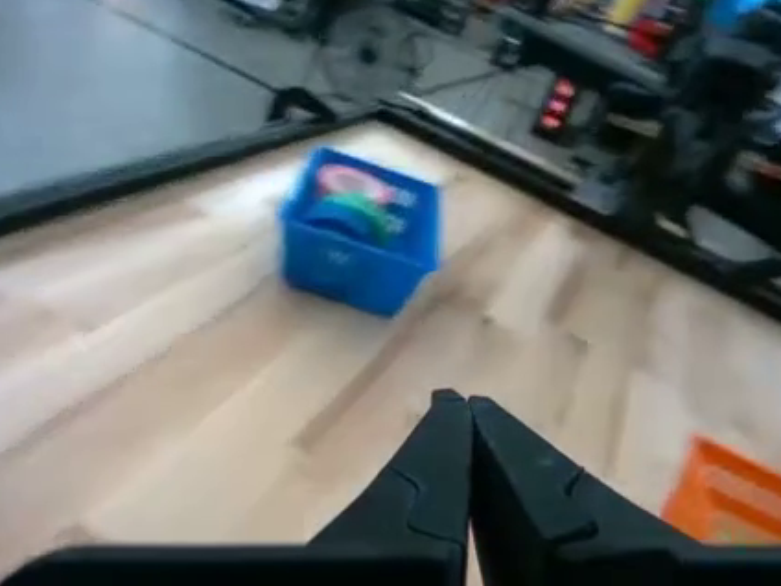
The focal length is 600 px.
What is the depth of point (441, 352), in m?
0.425
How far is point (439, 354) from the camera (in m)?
0.422
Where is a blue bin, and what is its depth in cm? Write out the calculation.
Pixel: (367, 275)
Edges: (282, 207), (438, 262)
Size in the image = √((438 − 282)² + (262 − 207)²) = 165 px
True size ≈ 11.5 cm
Depth = focal length × true size ÷ size in the image = 600 × 11.5 ÷ 165 = 41.8 cm
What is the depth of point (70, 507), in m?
0.253
